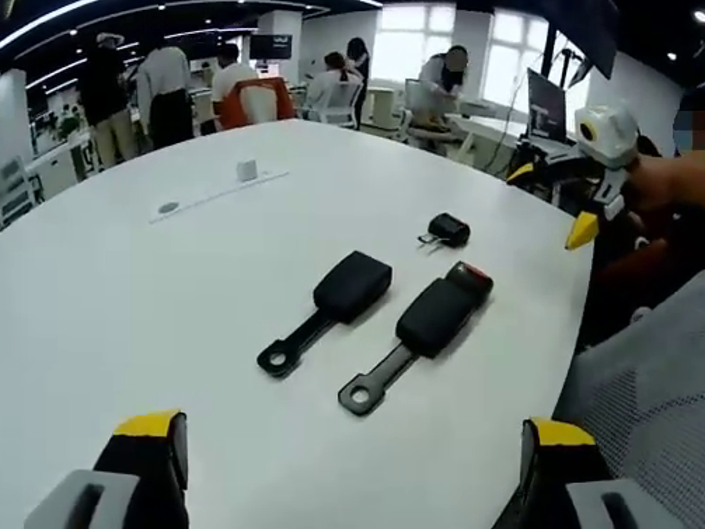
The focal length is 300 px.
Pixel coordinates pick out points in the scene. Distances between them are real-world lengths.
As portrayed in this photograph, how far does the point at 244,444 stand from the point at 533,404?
0.242 meters

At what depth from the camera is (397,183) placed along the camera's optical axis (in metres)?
0.573

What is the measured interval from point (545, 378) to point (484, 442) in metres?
0.104

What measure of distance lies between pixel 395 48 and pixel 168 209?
16.683 ft

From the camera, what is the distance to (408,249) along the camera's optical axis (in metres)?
0.383

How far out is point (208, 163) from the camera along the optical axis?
623mm

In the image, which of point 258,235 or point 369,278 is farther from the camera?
point 258,235

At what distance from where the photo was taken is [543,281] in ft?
1.174

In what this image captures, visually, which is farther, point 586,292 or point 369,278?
point 586,292

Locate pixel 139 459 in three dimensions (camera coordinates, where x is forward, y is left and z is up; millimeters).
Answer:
(58, 66, -59)

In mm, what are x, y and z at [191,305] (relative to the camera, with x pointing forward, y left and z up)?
(271, 165, -40)

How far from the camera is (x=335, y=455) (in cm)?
17.4

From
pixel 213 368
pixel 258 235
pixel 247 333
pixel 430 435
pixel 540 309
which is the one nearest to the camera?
pixel 430 435

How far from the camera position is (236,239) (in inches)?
14.66

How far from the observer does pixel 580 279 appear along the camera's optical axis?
1.221ft

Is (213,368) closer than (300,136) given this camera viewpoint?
Yes

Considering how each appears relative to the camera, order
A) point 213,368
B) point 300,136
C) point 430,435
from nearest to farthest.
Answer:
point 430,435, point 213,368, point 300,136

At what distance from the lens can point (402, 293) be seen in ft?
1.025

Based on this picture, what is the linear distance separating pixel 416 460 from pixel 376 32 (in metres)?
5.603

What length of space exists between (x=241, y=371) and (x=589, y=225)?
14.83 inches

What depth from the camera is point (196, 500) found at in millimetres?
130

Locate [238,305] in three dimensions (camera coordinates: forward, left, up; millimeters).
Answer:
(280, 113, -40)

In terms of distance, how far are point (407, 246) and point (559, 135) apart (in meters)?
0.972
